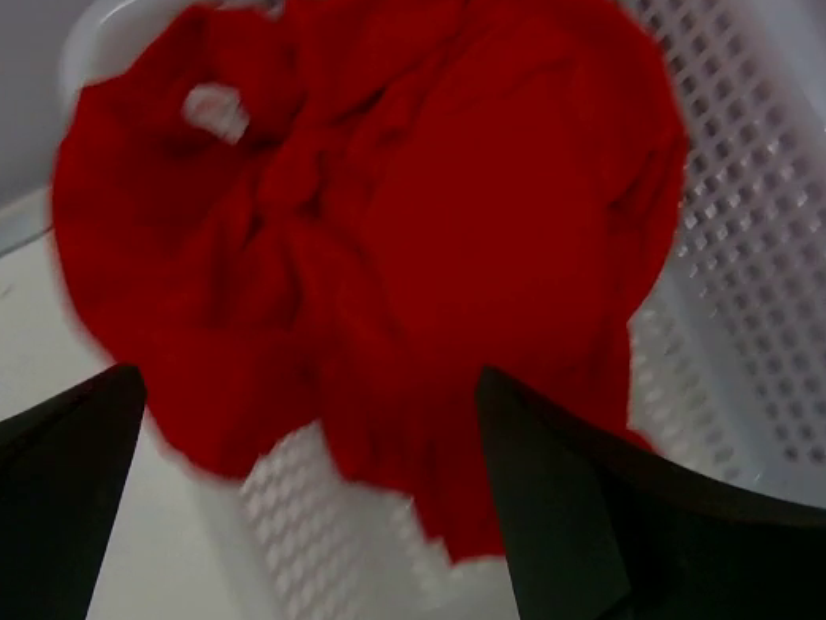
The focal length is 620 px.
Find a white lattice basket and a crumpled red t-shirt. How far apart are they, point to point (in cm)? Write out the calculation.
White lattice basket: pixel (761, 270), depth: about 25.7 cm
Crumpled red t-shirt: pixel (368, 222), depth: about 28.2 cm
Offset in the image plane: about 16.5 cm
Depth offset = 28.2 - 25.7 = 2.5 cm
Distance = sqrt(offset in the image plane^2 + depth offset^2) = sqrt(16.5^2 + 2.5^2) = 16.7 cm
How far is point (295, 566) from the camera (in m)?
0.261
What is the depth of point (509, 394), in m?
0.126
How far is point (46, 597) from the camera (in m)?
0.101
